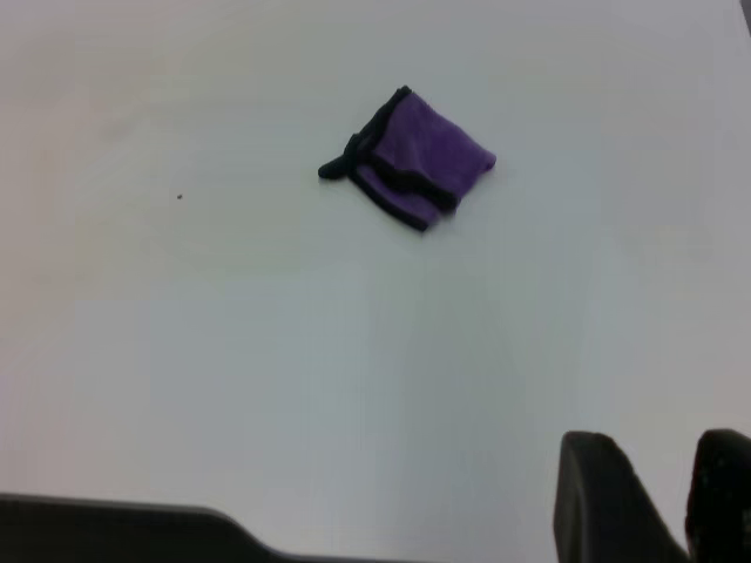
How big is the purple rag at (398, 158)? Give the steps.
Actual size ≈ 10.5 cm
Edge pixels: (362, 130), (457, 206)
Size in pixels = √((457 - 362)² + (206 - 130)²) = 122 px
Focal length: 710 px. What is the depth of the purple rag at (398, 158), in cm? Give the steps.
Depth = focal length × actual size / size in pixels = 710 × 10.5 / 122 = 61.1 cm
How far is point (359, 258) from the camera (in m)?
0.55
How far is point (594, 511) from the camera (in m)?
0.10
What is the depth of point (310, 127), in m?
0.62
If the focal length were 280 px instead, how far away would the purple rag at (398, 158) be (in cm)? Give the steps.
Depth = focal length × actual size / size in pixels = 280 × 10.5 / 122 = 24.1 cm
